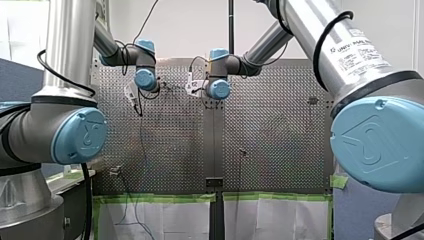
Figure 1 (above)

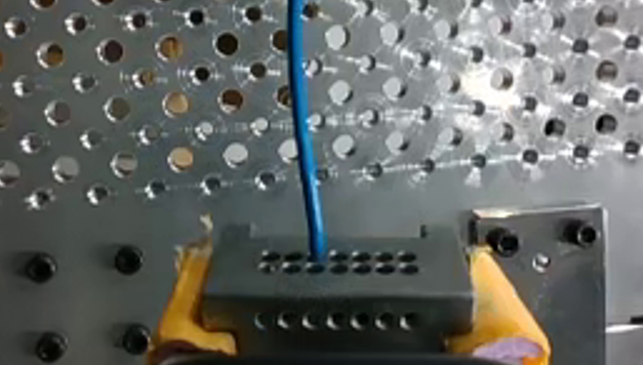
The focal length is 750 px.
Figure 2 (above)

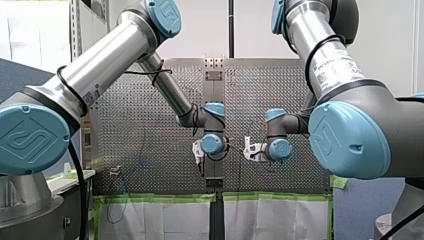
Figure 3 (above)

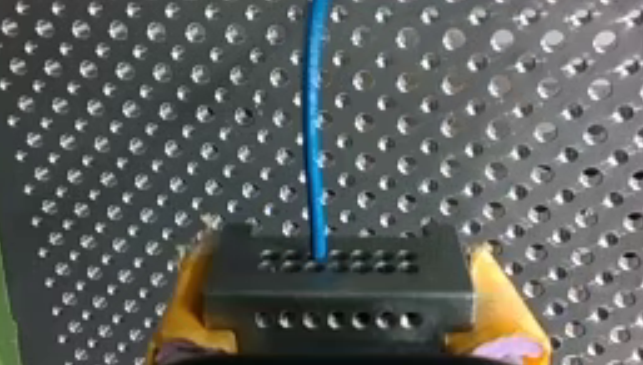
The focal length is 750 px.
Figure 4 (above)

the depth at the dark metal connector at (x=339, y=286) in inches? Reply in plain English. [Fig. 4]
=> Depth: 4 inches.
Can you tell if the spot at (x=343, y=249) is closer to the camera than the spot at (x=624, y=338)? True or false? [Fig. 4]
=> True.
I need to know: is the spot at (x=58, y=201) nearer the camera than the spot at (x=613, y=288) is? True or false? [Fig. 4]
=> False.
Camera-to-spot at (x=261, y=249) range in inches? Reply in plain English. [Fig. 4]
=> 5 inches or so.
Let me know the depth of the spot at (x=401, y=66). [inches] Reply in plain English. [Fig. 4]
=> Maybe 13 inches.
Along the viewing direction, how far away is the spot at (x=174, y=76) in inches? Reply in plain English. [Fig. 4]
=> It's 14 inches away.
